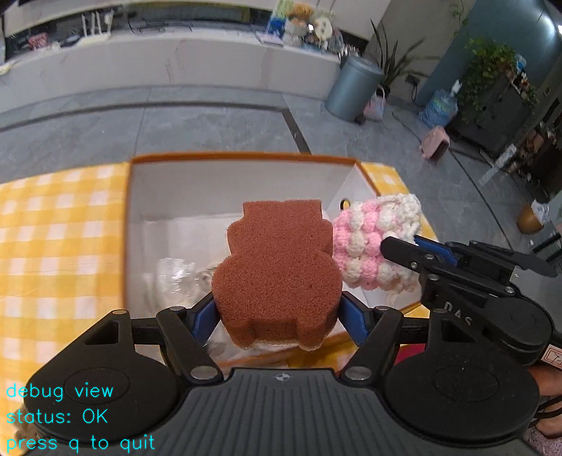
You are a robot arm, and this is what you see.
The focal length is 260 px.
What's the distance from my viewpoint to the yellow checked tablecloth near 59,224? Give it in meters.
0.26 m
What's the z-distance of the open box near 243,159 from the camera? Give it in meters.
0.28 m
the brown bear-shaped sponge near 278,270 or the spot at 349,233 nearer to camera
the brown bear-shaped sponge near 278,270
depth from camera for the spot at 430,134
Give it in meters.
1.55 m
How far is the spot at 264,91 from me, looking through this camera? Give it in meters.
1.42 m
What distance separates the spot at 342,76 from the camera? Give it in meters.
1.33 m
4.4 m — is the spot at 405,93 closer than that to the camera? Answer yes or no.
yes
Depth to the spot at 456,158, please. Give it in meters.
1.88 m
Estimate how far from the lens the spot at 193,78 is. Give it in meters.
1.23 m
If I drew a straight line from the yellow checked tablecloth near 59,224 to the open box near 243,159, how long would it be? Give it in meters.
0.27 m
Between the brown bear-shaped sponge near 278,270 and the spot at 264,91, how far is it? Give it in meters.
1.57 m
